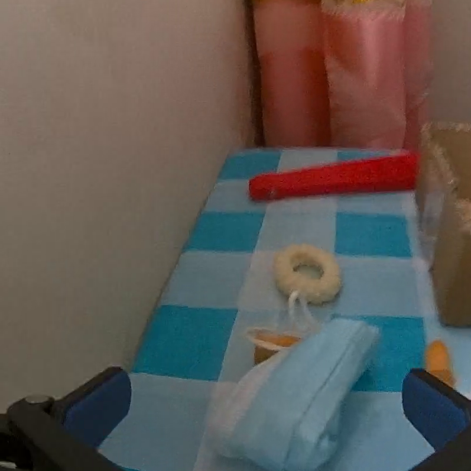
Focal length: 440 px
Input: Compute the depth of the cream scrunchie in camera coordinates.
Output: 26.2 cm
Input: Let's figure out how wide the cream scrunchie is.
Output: 4.1 cm
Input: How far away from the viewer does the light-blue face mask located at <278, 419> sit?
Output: 16.8 cm
